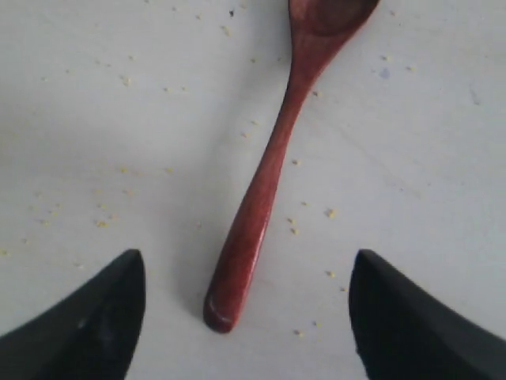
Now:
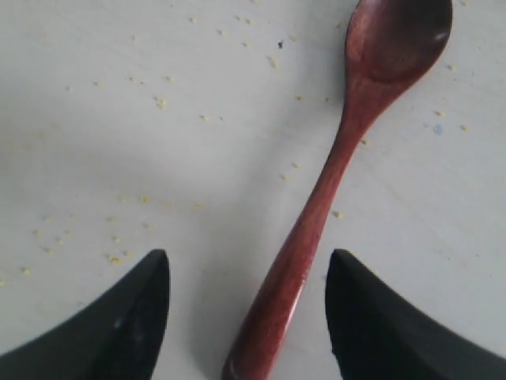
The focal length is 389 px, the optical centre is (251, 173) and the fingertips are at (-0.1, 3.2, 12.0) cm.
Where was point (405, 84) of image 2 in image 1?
[348, 34]
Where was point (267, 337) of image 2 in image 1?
[237, 273]
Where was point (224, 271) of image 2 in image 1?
[198, 224]
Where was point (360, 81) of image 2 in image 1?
[305, 37]
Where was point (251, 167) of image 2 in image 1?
[214, 129]
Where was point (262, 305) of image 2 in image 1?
[231, 247]
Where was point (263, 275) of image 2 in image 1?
[230, 223]
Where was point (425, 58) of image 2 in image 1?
[366, 7]
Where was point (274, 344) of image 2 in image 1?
[244, 278]
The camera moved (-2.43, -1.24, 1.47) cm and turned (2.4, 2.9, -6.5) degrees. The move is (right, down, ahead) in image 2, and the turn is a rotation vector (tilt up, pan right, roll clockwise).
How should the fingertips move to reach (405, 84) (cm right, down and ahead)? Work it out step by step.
In image 1: (348, 34)
Lens distortion: small
Corrected for the turn = (348, 34) rotated by (-2.4, -2.9, 6.5) degrees = (340, 64)
Shift in x = 340 - 405 = -65 px
Pixels from centre = 340 - 251 = 89 px
Depth = (focal length * move right - pixels from centre * move ahead) / shift = (389 * (-2.43) - 89 * 1.47) / (-65) = (-945.27 - 130.83) / (-65) = -1076.1 / (-65) = 16.6 cm
Right of the camera = (x - centre x) * depth / focal length = (405 - 251) * 16.6 / 389 = 6.6 cm
Down from the camera = (y - centre y) * depth / focal length = (84 - 173) * 16.6 / 389 = -3.8 cm
Offset = (right, down, depth) - fingertips = (6.6, -3.8, 16.6) - (-0.1, 3.2, 12.0) = (6.7, -7.0, 4.6) cm
Between the fingers? no
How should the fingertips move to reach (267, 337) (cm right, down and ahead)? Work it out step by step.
In image 1: (237, 273)
Lens distortion: small
Corrected for the turn = (237, 273) rotated by (-2.4, -2.9, 6.5) degrees = (205, 288)
Shift in x = 205 - 267 = -62 px
Pixels from centre = 205 - 251 = -46 px
Depth = (focal length * move right - pixels from centre * move ahead) / shift = (389 * (-2.43) - (-46) * 1.47) / (-62) = (-945.27 - (-67.62)) / (-62) = -877.65 / (-62) = 14.2 cm
Right of the camera = (x - centre x) * depth / focal length = (267 - 251) * 14.2 / 389 = 0.6 cm
Down from the camera = (y - centre y) * depth / focal length = (337 - 173) * 14.2 / 389 = 6.0 cm
Offset = (right, down, depth) - fingertips = (0.6, 6.0, 14.2) - (-0.1, 3.2, 12.0) = (0.7, 2.8, 2.2) cm
Between the fingers? no
